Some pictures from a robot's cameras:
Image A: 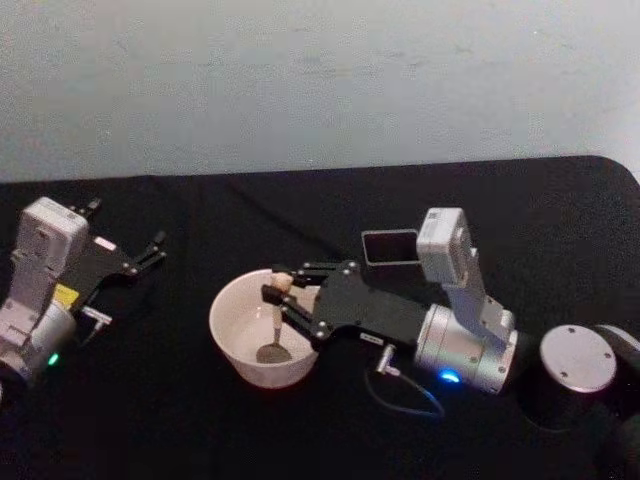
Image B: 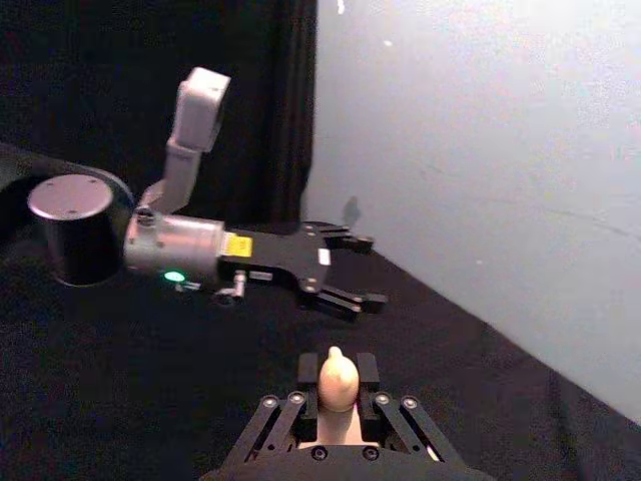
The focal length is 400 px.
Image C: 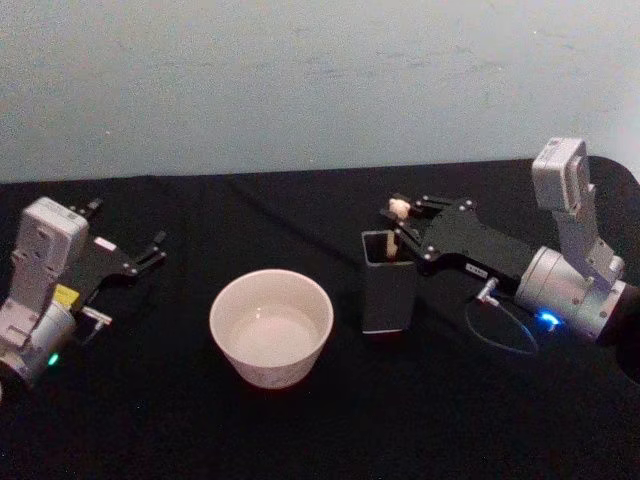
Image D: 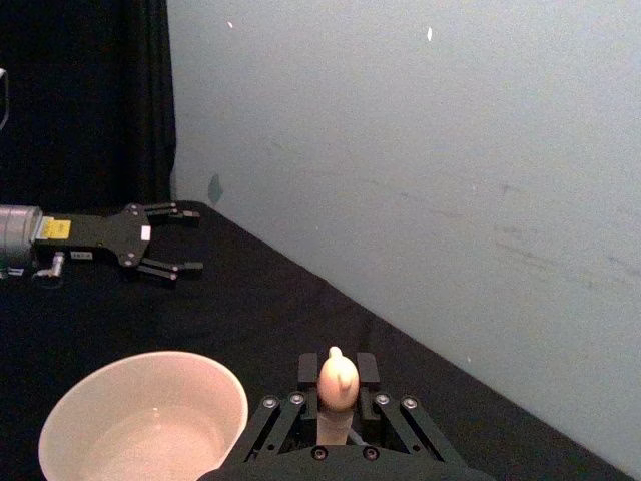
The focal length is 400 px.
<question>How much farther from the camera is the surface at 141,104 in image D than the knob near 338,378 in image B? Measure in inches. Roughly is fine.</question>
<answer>30 inches</answer>
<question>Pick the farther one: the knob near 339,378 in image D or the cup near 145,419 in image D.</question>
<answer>the cup</answer>
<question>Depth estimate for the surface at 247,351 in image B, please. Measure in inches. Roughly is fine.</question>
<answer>about 17 inches</answer>
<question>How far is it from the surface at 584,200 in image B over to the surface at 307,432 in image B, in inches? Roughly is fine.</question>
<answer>about 17 inches</answer>
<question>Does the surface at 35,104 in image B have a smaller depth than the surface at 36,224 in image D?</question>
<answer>nope</answer>
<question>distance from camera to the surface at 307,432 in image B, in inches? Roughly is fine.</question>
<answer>about 5 inches</answer>
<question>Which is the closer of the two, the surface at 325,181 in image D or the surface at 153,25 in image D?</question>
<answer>the surface at 325,181 in image D</answer>
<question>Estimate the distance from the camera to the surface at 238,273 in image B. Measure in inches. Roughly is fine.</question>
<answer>about 13 inches</answer>
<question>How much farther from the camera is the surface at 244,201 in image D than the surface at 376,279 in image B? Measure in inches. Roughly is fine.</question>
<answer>6 inches</answer>
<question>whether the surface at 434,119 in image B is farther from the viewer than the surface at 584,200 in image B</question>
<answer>yep</answer>
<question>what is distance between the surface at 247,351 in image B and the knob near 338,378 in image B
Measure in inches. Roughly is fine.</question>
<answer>about 13 inches</answer>
